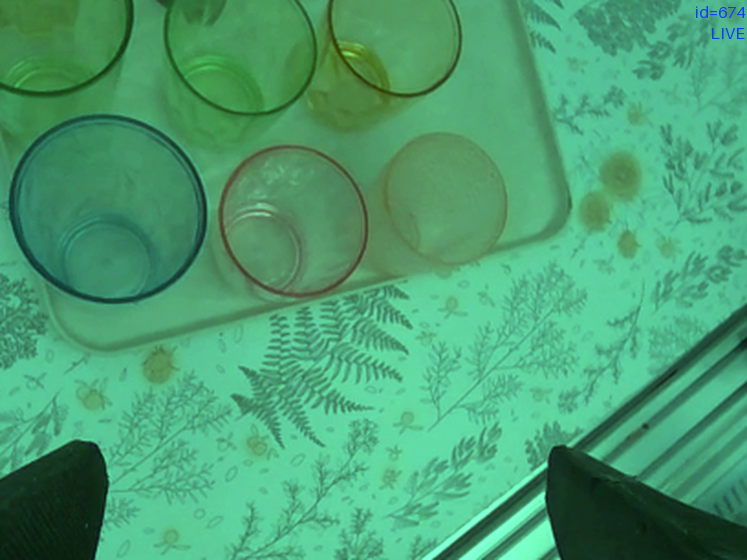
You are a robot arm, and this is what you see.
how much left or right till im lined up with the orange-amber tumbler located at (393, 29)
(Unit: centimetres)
right: 4.5 centimeters
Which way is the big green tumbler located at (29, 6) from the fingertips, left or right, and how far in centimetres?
left: 15.3 centimeters
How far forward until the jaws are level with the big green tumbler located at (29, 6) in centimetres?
approx. 29.7 centimeters
